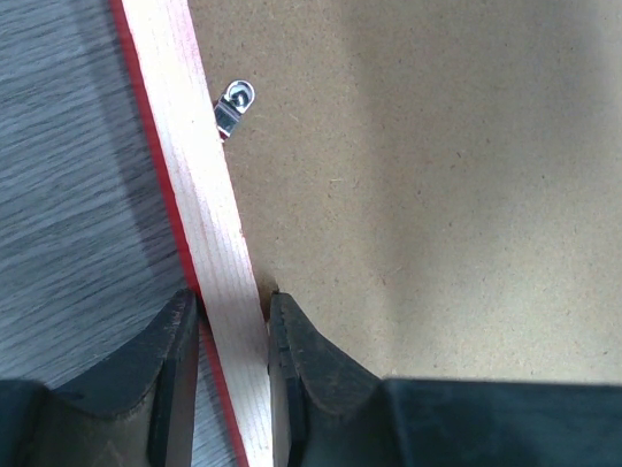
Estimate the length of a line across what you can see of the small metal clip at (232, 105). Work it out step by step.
Physical size ≈ 1.6 cm
Endpoints: (218, 127), (248, 81)
Size in the image = √((248 - 218)² + (127 - 81)²) = 55 px
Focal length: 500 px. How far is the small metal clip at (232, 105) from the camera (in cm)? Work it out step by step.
Depth = focal length · physical size / size in the image = 500 · 1.6 / 55 = 14.5 cm
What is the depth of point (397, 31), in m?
0.152
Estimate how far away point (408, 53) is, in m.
0.154
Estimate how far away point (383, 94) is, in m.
0.154
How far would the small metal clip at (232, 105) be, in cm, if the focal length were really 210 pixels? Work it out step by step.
Depth = focal length · physical size / size in the image = 210 · 1.6 / 55 = 6.1 cm
